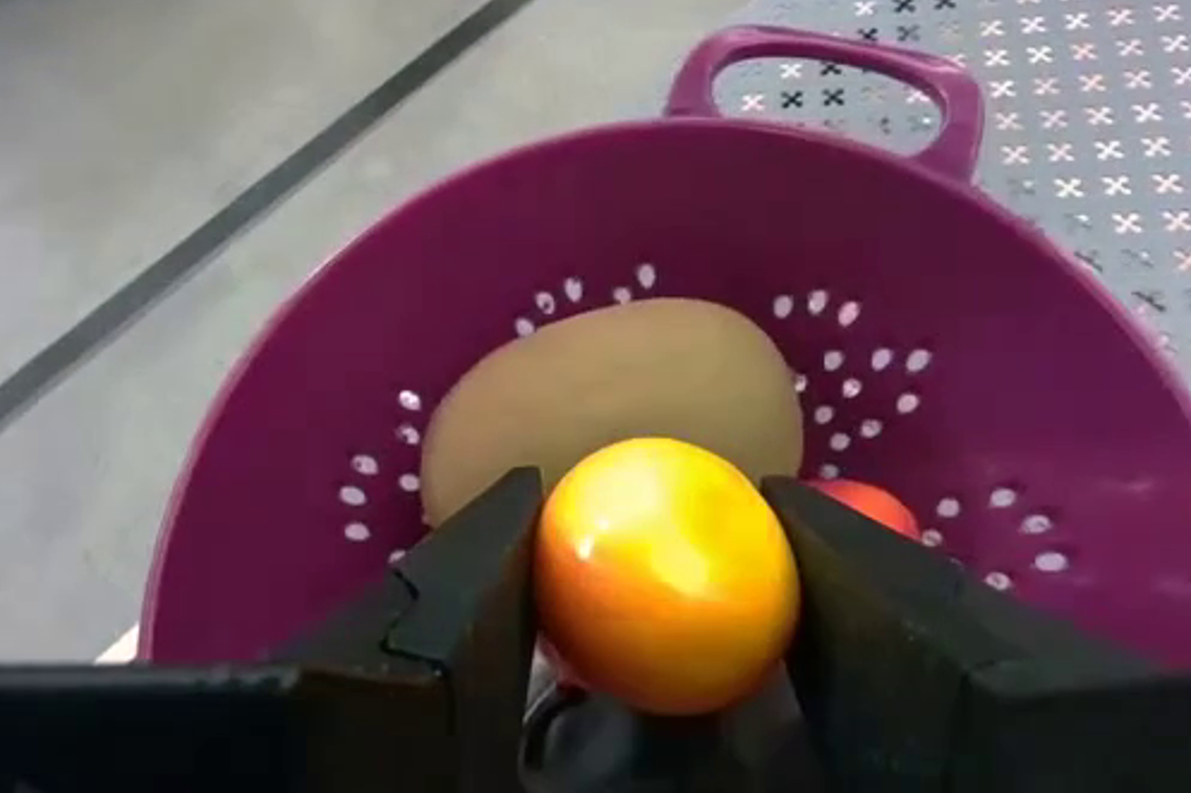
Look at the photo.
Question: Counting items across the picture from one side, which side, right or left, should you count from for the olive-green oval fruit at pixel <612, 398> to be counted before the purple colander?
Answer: right

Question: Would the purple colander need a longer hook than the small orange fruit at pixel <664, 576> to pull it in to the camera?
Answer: yes

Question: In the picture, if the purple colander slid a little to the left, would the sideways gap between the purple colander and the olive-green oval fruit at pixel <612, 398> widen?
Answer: yes

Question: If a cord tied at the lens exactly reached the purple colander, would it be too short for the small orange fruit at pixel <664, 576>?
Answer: no

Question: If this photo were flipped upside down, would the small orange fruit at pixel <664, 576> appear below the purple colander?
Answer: no

